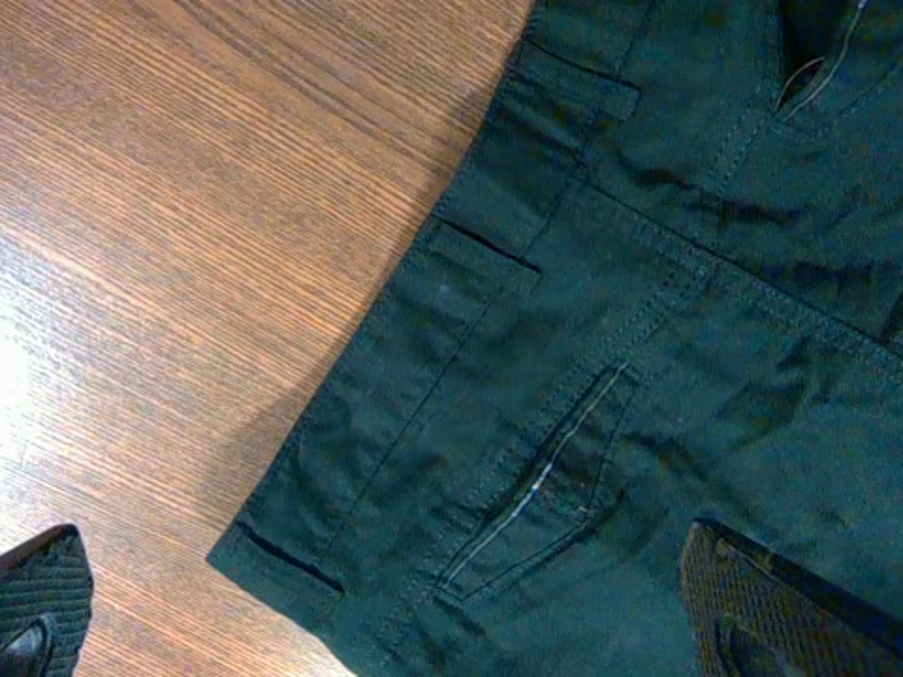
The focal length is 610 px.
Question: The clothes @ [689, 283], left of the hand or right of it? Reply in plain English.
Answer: Right, as far as I can tell.

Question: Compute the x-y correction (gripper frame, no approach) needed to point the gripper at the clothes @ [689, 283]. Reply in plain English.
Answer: Move the gripper 13.0 cm to the right and 2.1 cm down.

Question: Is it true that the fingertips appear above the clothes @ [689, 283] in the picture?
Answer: No.

